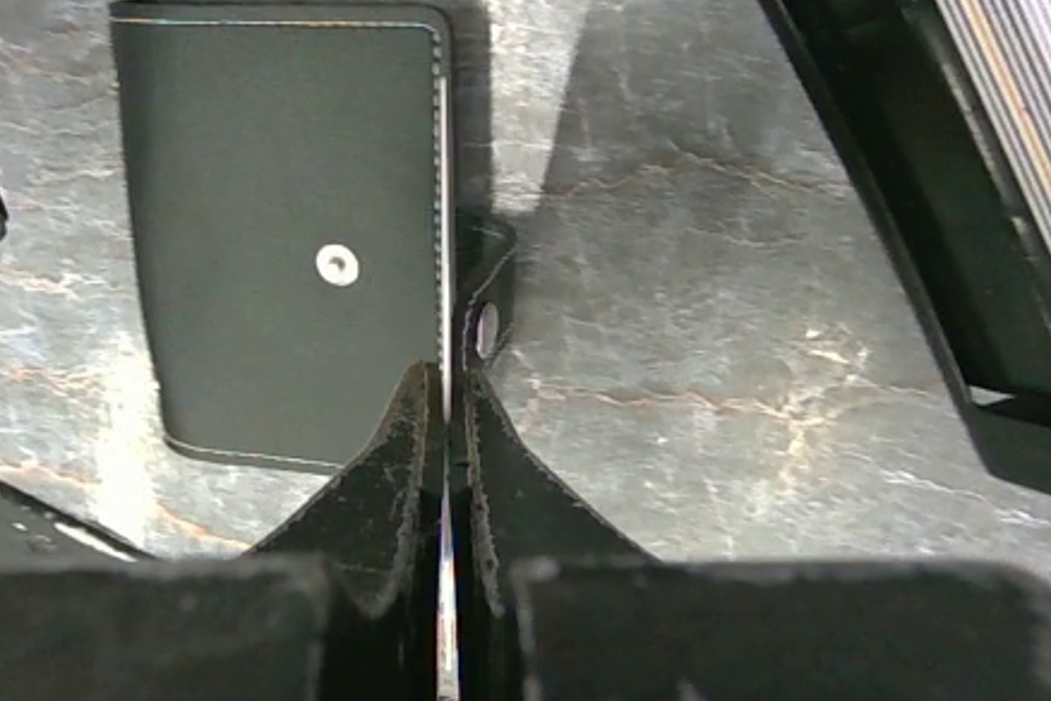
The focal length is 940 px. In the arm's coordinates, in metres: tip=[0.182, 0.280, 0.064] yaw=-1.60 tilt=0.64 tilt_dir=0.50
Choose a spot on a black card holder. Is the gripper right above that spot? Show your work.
Black card holder: at (284, 128)
Where the gripper would land: (538, 278)
Offset right in the image ~ -0.050 m
Offset up in the image ~ 0.032 m
Image right, in the arm's axes = (cos(yaw), sin(yaw)) = (cos(-1.60), sin(-1.60)) = (-0.029, -1.000)
Image up, in the arm's axes = (-sin(yaw), cos(yaw)) = (1.000, -0.029)
Move = offset right * image right + offset up * image up = -0.050 * (-0.029, -1.000) + 0.032 * (1.000, -0.029) = (0.033, 0.049) m
Goal = tip + move = (0.182, 0.280) + (0.033, 0.049) = (0.215, 0.329) m
Length of the move = sqrt(0.033**2 + 0.049**2) = 0.059 m
Lined up (within 0.02 m)? 0.059 >= 0.02, so no
